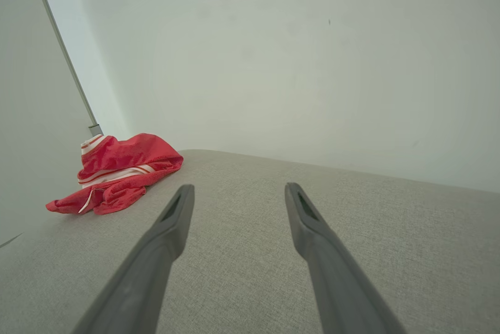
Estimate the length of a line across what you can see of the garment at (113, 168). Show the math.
Real size ~ 22.0 cm
Opposite edges: (56, 211), (158, 136)
Size in pixels = sqrt((158 - 56)**2 + (211 - 136)**2) = 127 px
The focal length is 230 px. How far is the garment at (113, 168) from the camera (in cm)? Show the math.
Distance = focal length * real size / size in pixels = 230 * 22.0 / 127 = 39.8 cm
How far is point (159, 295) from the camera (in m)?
0.068
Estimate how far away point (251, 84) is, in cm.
61.7
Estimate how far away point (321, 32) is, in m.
0.470
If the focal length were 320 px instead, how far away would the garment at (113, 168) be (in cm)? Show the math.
Distance = focal length * real size / size in pixels = 320 * 22.0 / 127 = 55.4 cm
